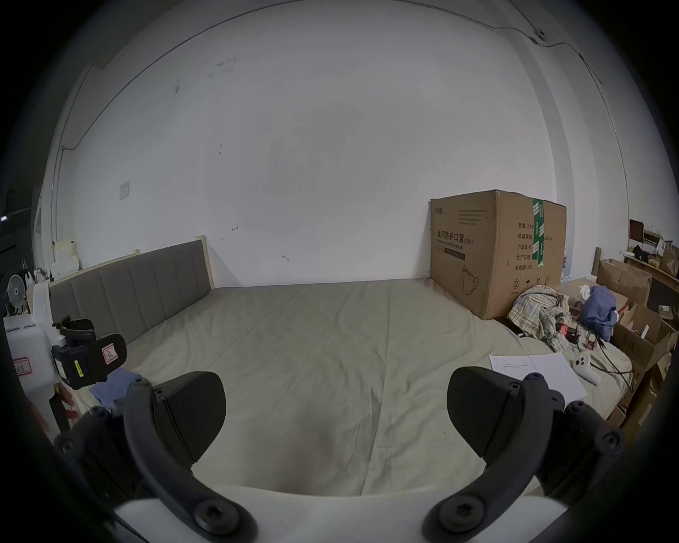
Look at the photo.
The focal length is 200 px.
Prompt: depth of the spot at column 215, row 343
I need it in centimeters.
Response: It's about 60.0 centimeters away.

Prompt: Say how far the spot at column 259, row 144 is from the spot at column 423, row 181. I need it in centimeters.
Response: Estimated: 105.0 centimeters.

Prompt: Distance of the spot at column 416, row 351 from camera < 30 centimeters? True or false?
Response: False.

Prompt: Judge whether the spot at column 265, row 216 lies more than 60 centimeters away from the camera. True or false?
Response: True.

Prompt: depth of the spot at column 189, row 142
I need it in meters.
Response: I'd say 1.015 meters.

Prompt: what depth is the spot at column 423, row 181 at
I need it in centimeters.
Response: It's roughly 107.2 centimeters from the lens.

